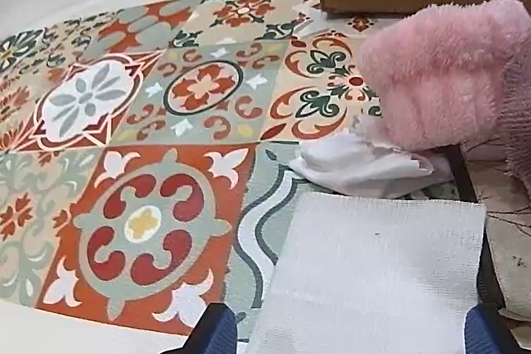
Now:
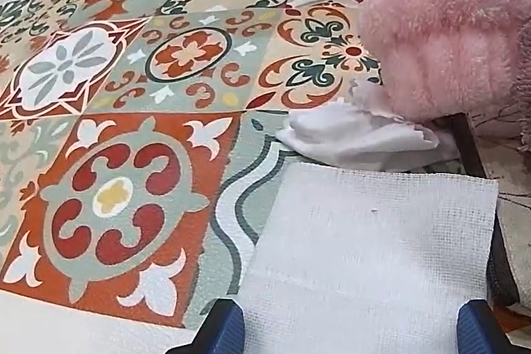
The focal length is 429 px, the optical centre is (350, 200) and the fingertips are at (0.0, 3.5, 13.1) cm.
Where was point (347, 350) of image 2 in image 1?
out of view
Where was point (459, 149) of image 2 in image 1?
[453, 173]
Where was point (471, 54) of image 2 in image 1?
[459, 93]
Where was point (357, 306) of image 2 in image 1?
[364, 318]
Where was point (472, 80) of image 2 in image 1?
[460, 117]
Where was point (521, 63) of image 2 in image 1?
[504, 98]
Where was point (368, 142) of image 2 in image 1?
[371, 171]
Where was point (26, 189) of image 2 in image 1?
[58, 217]
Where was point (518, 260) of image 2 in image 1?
[503, 271]
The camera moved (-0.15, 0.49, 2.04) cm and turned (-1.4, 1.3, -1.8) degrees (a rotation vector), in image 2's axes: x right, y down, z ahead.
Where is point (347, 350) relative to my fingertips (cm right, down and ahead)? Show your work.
In image 1: out of view, so can't triangulate
Depth by eye ≈ 11.9 cm
Right of the camera = (x - centre x) · depth / focal length = (347 - 350) · 11.9 / 429 = -0.1 cm
Down from the camera = (y - centre y) · depth / focal length = (350 - 200) · 11.9 / 429 = 4.2 cm
Offset = (right, down, depth) - fingertips = (-0.1, 4.2, 11.9) - (0.0, 3.5, 13.1) = (-0.1, 0.7, -1.2) cm
Would the fingertips close on that exact spot? yes
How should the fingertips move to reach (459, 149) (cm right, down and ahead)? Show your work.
In image 1: (453, 173)
Lens distortion: small
With the camera's turn undone = (453, 173) rotated by (1.4, -1.3, 1.8) degrees = (444, 166)
Parallax in y = 166 - 149 = 17 px
Pixels from centre = 166 - 200 = -34 px
Depth = (focal length · move down - pixels from centre · move ahead) / parallax = (429 · 0.49 - (-34) · 2.04) / 17 = (210.21 - (-69.36)) / 17 = 279.57 / 17 = 16.4 cm
Right of the camera = (x - centre x) · depth / focal length = (459 - 350) · 16.4 / 429 = 4.2 cm
Down from the camera = (y - centre y) · depth / focal length = (149 - 200) · 16.4 / 429 = -1.9 cm
Offset = (right, down, depth) - fingertips = (4.2, -1.9, 16.4) - (0.0, 3.5, 13.1) = (4.2, -5.4, 3.3) cm
Would the fingertips close on that exact spot? no
